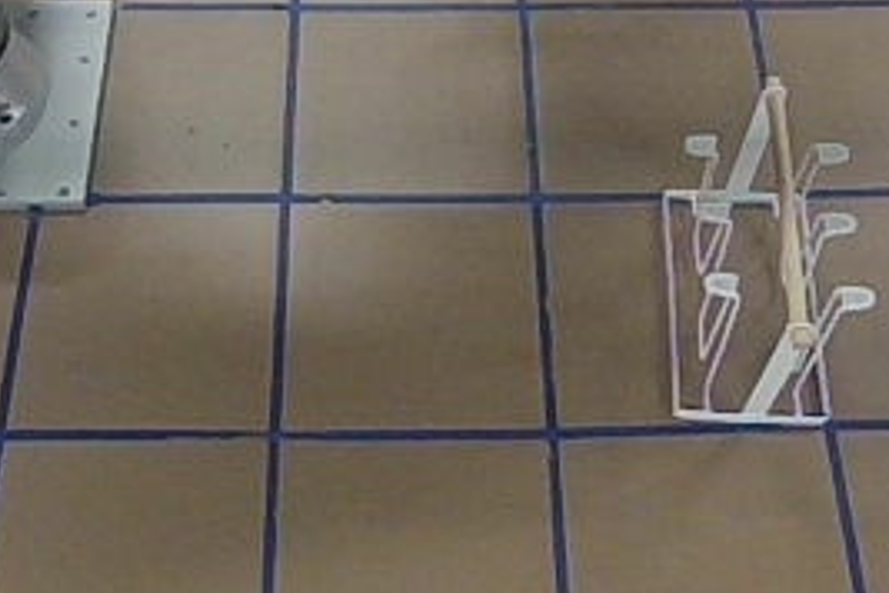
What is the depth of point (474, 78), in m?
1.25
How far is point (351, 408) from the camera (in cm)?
107.4
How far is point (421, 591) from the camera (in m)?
1.00
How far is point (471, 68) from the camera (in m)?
1.26
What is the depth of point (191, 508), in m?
1.03
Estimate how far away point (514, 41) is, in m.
1.27
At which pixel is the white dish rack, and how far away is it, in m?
(757, 321), 1.107 m
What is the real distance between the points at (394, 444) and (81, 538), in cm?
27.1
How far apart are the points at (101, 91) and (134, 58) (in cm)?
5.5
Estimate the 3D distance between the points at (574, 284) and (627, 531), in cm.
23.5
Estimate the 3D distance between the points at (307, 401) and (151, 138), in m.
0.33
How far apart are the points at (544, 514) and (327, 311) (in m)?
0.27
